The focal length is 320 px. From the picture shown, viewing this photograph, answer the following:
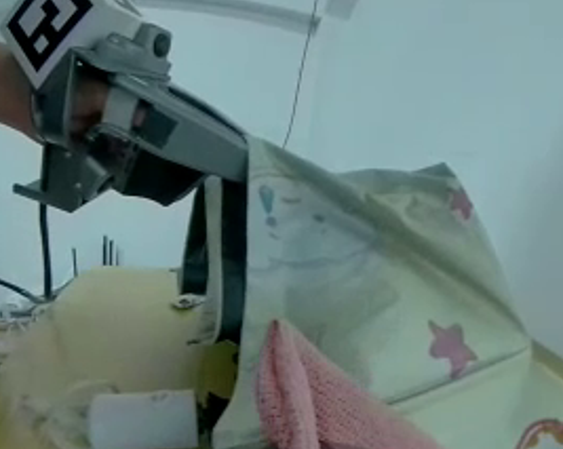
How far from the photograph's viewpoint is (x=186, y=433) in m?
0.143

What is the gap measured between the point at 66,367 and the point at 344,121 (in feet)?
3.365

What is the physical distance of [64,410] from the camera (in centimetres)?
15.5

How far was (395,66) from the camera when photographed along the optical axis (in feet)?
2.593

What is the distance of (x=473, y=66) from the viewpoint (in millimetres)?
534

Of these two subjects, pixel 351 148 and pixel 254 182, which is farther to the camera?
pixel 351 148

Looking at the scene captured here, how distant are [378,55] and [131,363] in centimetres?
96.9

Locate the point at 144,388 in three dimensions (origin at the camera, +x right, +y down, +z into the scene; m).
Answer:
(-0.100, 0.114, 0.197)

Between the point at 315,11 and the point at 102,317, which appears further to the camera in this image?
the point at 315,11

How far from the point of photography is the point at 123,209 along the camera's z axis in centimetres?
114.0

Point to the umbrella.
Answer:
(410, 308)

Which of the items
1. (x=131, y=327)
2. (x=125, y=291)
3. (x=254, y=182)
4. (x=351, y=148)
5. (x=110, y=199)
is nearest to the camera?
(x=254, y=182)

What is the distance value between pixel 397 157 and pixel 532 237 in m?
0.409

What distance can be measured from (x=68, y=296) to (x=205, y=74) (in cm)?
100.4

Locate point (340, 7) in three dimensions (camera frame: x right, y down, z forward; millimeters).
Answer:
(201, -790, 1064)

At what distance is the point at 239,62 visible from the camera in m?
1.128

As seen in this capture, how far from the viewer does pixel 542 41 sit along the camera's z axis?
15.27 inches

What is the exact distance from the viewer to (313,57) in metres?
1.166
